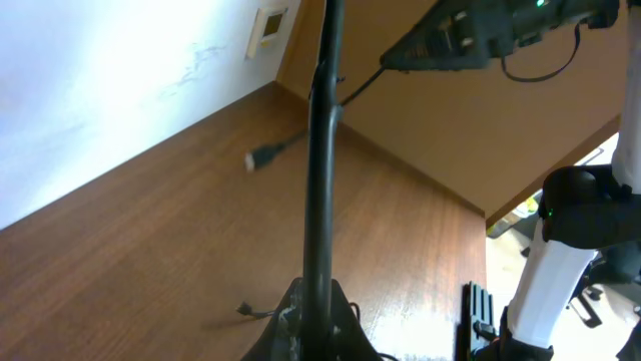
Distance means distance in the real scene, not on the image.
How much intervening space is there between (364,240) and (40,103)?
1.985 ft

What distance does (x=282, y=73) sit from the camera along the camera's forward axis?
1.078 meters

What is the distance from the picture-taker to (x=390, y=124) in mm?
1019

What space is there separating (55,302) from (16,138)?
0.714 feet

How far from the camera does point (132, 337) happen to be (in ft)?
1.424

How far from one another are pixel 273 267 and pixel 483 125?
27.62 inches

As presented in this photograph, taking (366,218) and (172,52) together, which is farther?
(366,218)

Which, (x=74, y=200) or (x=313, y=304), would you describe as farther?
(x=74, y=200)

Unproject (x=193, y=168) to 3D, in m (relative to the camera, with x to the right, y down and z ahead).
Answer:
(-0.268, -0.026, 0.683)

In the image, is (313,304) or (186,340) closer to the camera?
(313,304)

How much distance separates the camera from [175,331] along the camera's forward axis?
459 mm

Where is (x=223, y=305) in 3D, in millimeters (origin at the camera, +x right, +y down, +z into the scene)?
(-153, 196, 511)

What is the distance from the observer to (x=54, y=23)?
1.211ft

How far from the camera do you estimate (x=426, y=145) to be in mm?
1007

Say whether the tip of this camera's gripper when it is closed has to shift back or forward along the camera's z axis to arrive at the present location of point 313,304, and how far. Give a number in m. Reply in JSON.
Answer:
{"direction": "back", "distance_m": 0.021}

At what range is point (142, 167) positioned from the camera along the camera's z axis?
2.074 feet

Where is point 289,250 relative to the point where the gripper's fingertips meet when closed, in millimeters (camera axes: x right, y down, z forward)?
(-60, 101, 541)

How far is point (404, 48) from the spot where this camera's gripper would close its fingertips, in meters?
0.246

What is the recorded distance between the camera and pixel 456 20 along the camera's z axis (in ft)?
0.856

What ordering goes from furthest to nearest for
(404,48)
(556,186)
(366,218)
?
1. (366,218)
2. (556,186)
3. (404,48)

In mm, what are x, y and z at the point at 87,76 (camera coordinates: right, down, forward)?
(-324, -145, 447)

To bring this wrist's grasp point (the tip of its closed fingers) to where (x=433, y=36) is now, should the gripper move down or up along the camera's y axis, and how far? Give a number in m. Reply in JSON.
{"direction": "up", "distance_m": 0.154}

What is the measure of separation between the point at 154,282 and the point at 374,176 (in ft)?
2.018

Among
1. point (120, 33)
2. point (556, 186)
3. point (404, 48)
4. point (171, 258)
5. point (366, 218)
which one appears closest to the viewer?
point (404, 48)

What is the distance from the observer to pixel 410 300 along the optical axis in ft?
2.193

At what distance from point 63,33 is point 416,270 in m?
0.736

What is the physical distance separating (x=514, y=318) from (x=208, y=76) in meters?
0.733
